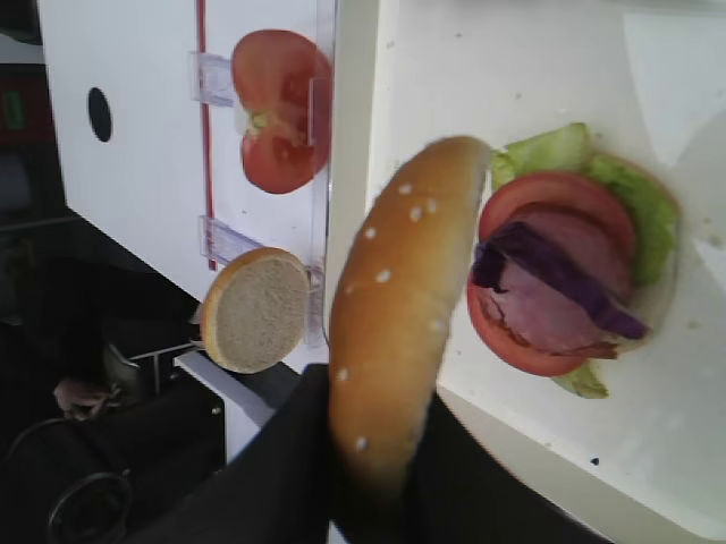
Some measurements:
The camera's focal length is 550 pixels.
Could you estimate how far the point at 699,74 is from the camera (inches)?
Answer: 8.3in
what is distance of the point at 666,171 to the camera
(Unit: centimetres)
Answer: 22.6cm
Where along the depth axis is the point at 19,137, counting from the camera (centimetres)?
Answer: 154.3cm
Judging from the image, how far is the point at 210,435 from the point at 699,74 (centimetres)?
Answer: 46.9cm
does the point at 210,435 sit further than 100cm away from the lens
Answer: No
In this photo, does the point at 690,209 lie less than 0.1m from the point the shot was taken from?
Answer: No
